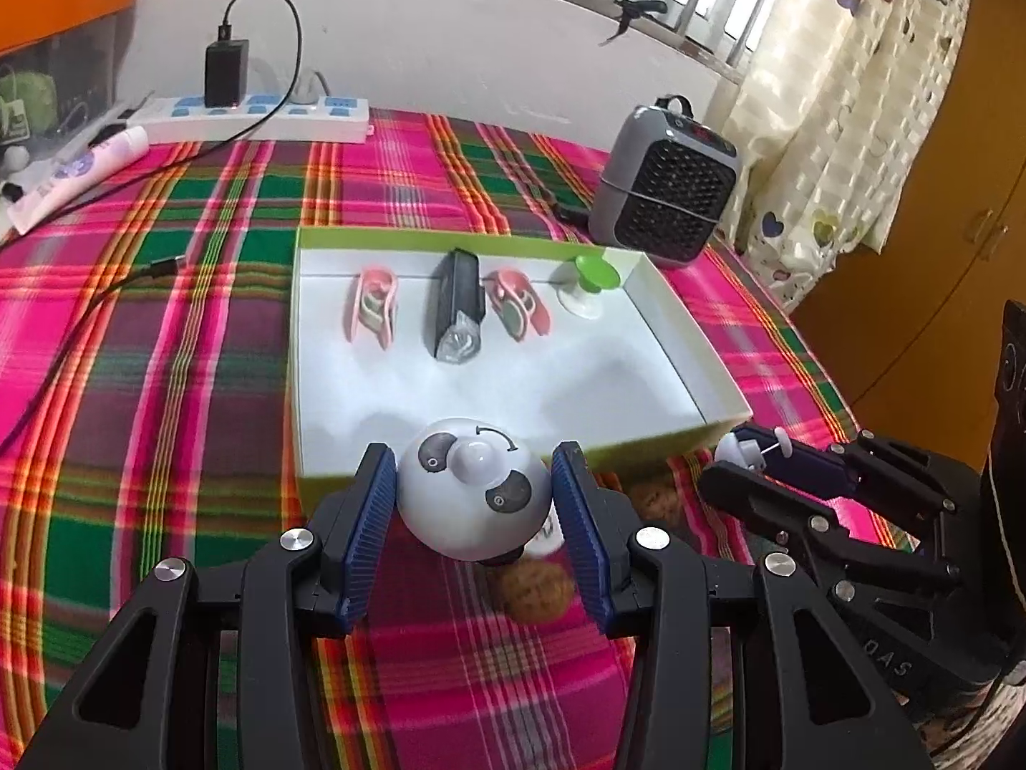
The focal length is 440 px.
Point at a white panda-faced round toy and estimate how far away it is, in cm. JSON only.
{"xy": [472, 496], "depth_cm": 10.8}
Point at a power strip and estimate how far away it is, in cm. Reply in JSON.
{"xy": [257, 115], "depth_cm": 33.6}
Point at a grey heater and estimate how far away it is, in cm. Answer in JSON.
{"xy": [666, 185], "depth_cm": 30.5}
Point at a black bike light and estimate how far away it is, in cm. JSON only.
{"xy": [457, 305], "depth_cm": 22.1}
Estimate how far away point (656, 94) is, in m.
0.586
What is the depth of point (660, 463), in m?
0.217
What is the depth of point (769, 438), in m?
0.133
